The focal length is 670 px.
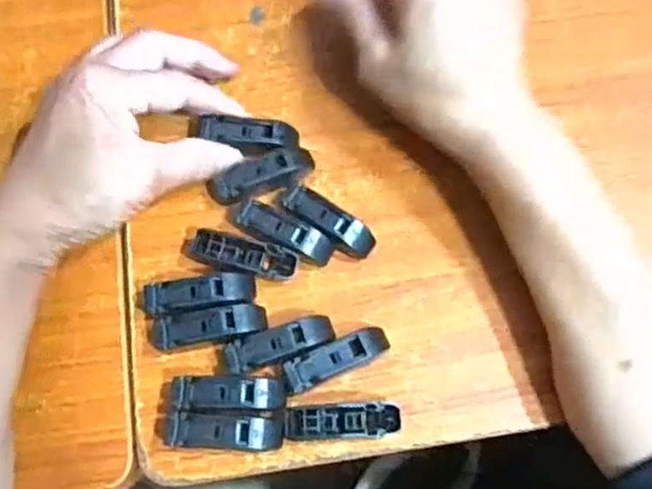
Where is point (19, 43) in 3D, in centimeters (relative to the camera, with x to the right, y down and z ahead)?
(-19.0, -12.5, 41.8)

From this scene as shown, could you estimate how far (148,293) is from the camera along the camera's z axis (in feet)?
1.13

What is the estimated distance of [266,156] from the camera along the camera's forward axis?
1.204 feet

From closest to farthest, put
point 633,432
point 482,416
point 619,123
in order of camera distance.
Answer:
point 633,432 → point 482,416 → point 619,123

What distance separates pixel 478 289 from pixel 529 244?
46 millimetres

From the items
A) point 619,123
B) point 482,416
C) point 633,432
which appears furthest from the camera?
point 619,123

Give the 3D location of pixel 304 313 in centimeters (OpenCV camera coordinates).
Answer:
(-1.2, 3.6, 35.3)

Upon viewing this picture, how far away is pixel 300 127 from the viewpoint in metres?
0.39

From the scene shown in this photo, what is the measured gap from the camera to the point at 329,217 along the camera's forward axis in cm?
35.8

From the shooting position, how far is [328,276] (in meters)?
0.36

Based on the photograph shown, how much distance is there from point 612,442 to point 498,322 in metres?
0.08

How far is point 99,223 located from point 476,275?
0.20 meters

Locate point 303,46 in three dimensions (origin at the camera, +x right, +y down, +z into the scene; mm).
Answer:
(-14, -120, 406)

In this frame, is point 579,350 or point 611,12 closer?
point 579,350

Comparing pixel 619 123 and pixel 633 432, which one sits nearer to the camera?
pixel 633 432

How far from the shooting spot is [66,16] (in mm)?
426

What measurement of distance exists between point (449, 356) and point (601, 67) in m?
0.20

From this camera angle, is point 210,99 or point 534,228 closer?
point 534,228

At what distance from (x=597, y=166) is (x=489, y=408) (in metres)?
0.15

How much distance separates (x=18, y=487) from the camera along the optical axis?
0.33 m

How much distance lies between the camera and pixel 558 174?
12.74 inches

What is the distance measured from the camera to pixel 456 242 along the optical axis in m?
0.36

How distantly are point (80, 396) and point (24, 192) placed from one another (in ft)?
0.36
